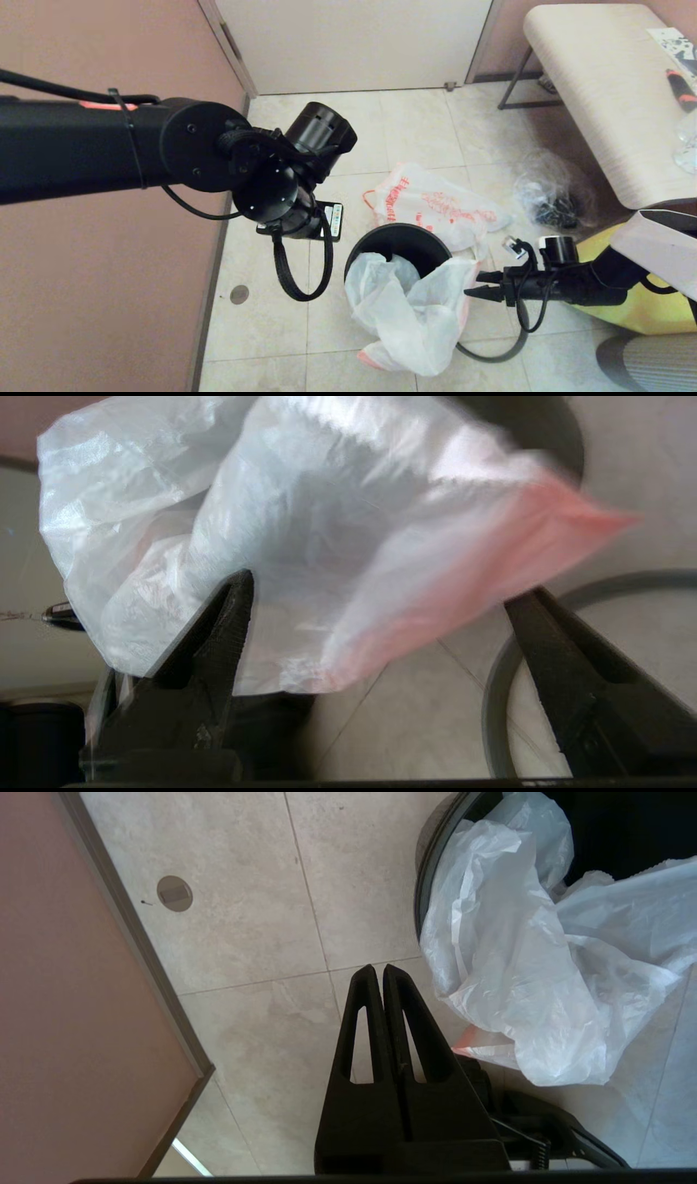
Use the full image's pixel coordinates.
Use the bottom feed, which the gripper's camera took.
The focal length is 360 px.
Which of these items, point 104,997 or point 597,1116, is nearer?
point 104,997

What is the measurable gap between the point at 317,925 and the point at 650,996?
0.457 m

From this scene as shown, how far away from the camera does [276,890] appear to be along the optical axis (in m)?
0.595

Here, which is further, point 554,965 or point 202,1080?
point 202,1080

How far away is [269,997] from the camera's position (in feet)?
2.272

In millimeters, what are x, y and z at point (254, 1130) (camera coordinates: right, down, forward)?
(-223, 341, 876)

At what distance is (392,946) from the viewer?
24.57 inches

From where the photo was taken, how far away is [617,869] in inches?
16.48

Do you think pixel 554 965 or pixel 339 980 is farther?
pixel 339 980

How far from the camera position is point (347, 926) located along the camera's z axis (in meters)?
0.615

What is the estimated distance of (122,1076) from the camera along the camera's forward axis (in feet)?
1.746

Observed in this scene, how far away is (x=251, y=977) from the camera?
2.209 feet

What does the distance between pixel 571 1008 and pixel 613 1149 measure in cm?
72.2

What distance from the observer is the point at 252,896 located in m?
0.603

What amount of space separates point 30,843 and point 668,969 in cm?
72.2

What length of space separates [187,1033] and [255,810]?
432 mm

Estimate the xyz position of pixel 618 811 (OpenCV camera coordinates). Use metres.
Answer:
(0.308, -0.204, 0.398)

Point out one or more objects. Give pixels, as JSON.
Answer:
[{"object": "bin", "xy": [432, 861]}]
